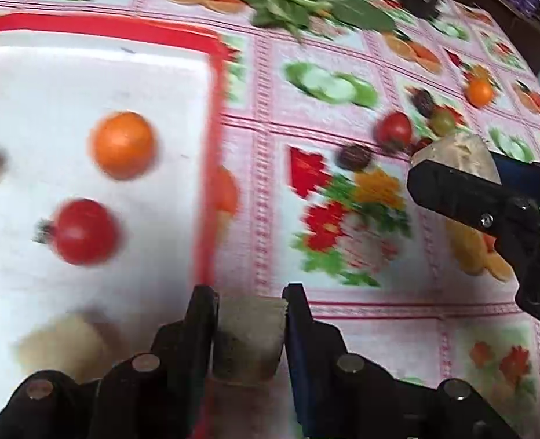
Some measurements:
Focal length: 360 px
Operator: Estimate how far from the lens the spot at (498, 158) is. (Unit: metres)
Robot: 0.14 m.
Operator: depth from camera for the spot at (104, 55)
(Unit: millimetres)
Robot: 227 mm.
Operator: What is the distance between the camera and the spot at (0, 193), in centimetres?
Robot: 16 cm.
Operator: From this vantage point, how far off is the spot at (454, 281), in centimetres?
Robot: 22 cm.
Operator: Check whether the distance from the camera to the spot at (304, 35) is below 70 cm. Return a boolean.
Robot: True
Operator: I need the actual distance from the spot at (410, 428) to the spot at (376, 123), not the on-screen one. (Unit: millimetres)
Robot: 247 mm.
